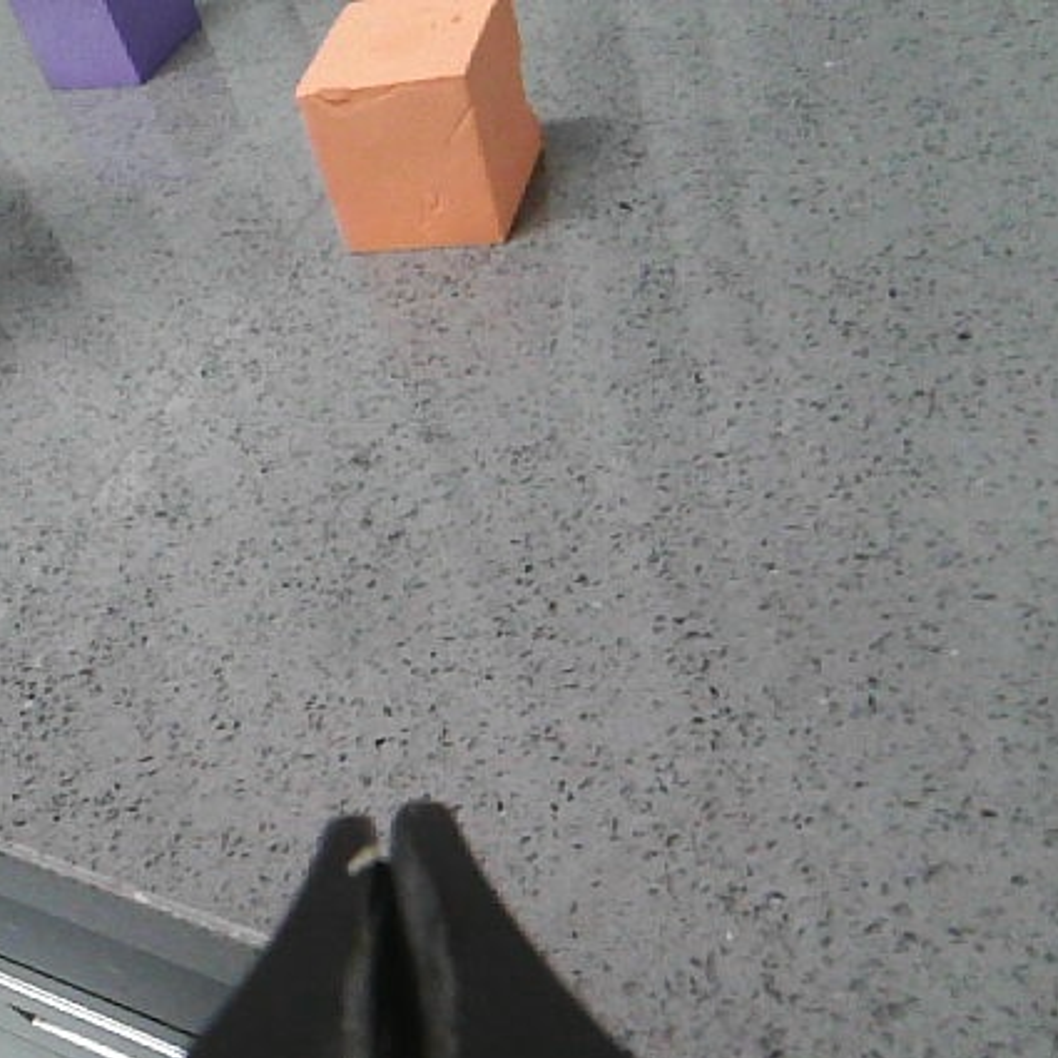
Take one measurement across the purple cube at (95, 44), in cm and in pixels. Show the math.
Real span ≈ 7.1 cm
Endpoints: (31, 44), (177, 44)
Span in the image = 177 − 31 = 146 px
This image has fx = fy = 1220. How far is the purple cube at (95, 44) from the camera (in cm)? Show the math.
Depth = focal length × real span / span in the image = 1220 × 7.1 / 146 = 59.3 cm
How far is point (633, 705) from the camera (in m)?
0.284
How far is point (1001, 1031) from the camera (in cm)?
21.9
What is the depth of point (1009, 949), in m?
0.228
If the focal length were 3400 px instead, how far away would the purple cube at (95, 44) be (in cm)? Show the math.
Depth = focal length × real span / span in the image = 3400 × 7.1 / 146 = 165.3 cm
